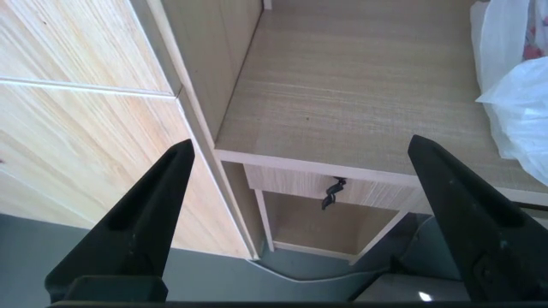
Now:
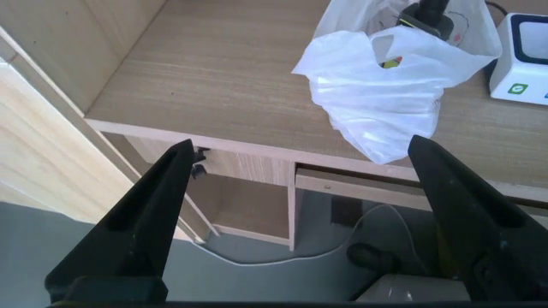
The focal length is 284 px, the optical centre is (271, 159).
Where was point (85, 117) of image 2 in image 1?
[215, 148]
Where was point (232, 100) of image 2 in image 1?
[377, 126]
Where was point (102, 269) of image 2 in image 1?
on the gripper
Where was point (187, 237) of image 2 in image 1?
[246, 255]
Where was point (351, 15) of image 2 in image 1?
[513, 34]
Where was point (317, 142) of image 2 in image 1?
[489, 174]
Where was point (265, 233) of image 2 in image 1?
[328, 249]
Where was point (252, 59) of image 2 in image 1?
[380, 79]
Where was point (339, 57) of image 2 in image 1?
out of view
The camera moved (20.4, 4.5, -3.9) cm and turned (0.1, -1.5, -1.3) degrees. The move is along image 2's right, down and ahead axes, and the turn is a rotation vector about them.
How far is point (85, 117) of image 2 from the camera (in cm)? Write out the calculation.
Same point in image 1: (215, 148)
Lens distortion: small
Without the rotation = (215, 148) rotated by (-0.1, 1.5, 1.3) degrees = (223, 147)
Parallax in x = 223 - 85 = 138 px
Pixels from centre = 223 - 271 = -48 px
Depth = (focal length * move right - pixels from centre * move ahead) / parallax = (284 * 20.4 - (-48) * (-3.9)) / 138 = (5793.6 - 187.2) / 138 = 5606.4 / 138 = 40.6 cm
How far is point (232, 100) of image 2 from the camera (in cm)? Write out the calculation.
Same point in image 1: (377, 126)
Lens distortion: small
Without the rotation = (377, 126) rotated by (-0.1, 1.5, 1.3) degrees = (386, 129)
Parallax in x = 386 - 232 = 154 px
Pixels from centre = 386 - 271 = 115 px
Depth = (focal length * move right - pixels from centre * move ahead) / parallax = (284 * 20.4 - 115 * (-3.9)) / 154 = (5793.6 - (-448.5)) / 154 = 6242.1 / 154 = 40.5 cm
